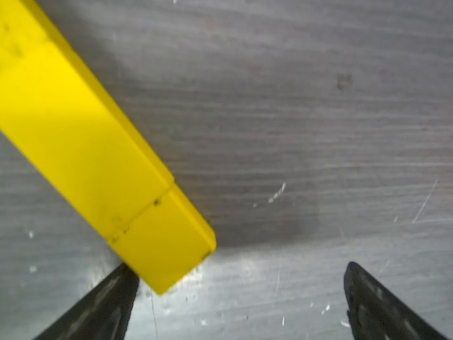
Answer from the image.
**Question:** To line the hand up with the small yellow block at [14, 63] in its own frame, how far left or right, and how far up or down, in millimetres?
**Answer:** 72 millimetres left and 80 millimetres up

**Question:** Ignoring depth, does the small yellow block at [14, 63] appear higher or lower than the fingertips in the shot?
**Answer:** higher

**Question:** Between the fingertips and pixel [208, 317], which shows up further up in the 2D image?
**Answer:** the fingertips

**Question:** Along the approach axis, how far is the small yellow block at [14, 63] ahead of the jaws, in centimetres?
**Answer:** 0.8 centimetres

